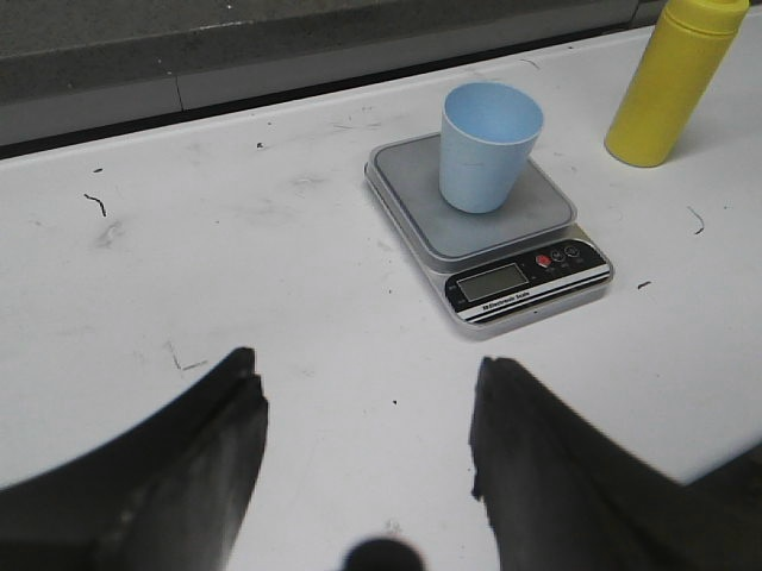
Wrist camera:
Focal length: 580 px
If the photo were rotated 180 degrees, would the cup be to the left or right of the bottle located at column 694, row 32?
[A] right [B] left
[A]
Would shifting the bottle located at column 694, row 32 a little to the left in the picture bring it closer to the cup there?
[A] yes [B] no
[A]
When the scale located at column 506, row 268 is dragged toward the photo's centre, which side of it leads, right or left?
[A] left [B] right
[A]
